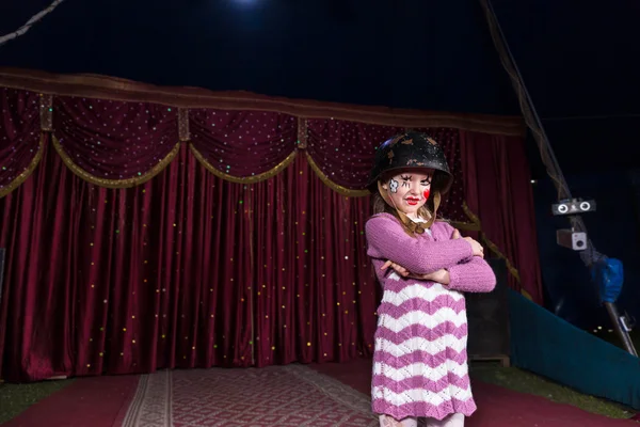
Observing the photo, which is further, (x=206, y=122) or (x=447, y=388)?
(x=206, y=122)

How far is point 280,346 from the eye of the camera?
4.12 meters

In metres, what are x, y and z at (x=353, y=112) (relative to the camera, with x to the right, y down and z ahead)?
(0.36, -1.07, 4.63)

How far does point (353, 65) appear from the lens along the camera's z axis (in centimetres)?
391

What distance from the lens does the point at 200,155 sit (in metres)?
4.07

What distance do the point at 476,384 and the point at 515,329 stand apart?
2.13 ft

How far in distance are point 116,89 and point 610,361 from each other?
4.23 meters

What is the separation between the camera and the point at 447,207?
4715mm

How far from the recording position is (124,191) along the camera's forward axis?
3.89 metres

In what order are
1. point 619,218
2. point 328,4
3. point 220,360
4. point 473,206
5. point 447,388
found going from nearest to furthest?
point 447,388
point 328,4
point 220,360
point 473,206
point 619,218

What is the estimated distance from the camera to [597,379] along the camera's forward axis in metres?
2.60

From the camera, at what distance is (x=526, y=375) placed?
10.9ft

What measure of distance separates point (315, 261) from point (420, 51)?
216 centimetres

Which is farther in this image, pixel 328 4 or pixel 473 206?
pixel 473 206

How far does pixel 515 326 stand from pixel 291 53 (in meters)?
2.88

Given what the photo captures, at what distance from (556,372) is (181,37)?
370 centimetres

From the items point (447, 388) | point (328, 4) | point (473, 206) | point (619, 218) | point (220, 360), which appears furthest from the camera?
point (619, 218)

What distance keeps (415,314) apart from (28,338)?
3.54 m

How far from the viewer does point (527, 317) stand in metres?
3.24

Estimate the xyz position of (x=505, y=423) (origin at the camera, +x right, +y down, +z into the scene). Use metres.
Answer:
(0.95, 1.08, 2.25)

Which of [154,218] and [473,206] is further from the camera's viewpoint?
[473,206]

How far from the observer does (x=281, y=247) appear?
4230 millimetres

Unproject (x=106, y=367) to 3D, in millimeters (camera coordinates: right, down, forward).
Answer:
(-1799, 1297, 3688)
